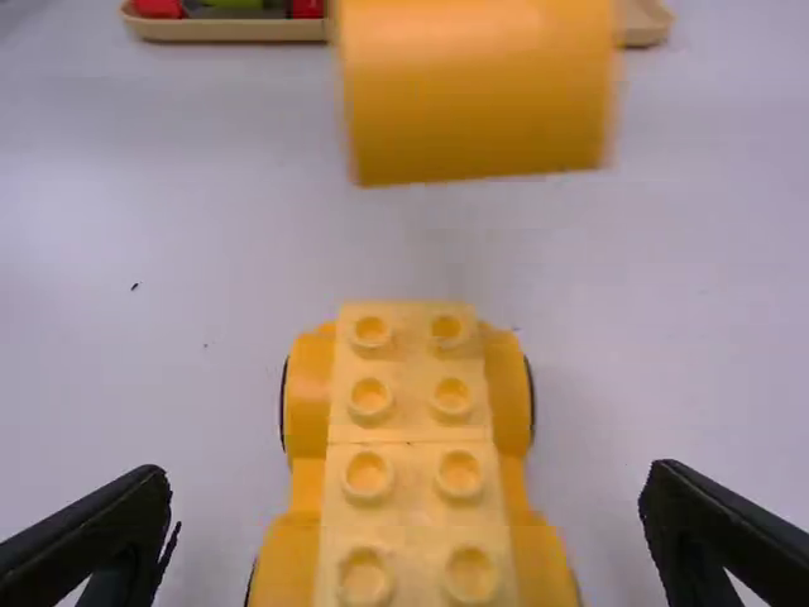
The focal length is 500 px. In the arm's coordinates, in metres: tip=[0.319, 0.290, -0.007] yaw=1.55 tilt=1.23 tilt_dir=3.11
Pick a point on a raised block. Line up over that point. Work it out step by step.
Raised block: at (479, 89)
Spot straight below the gripper: (409, 491)
Gap right in the image ≈ 0.007 m
Gap up in the image ≈ 0.019 m
Image right, in the arm's axes = (cos(yaw), sin(yaw)) = (cos(1.55), sin(1.55)) = (0.021, 1.000)
Image up, in the arm's axes = (-sin(yaw), cos(yaw)) = (-1.000, 0.021)
Move = gap right × image right + gap up × image up = 0.007 × (0.021, 1.000) + 0.019 × (-1.000, 0.021) = (-0.019, 0.007) m
New position = tip + move = (0.319, 0.290) + (-0.019, 0.007) = (0.300, 0.297) m
Length of the move = √((-0.019)² + 0.007²) = 0.02025 m
Already lined up (within 0.02 m)? 0.02025 ≥ 0.02, so no
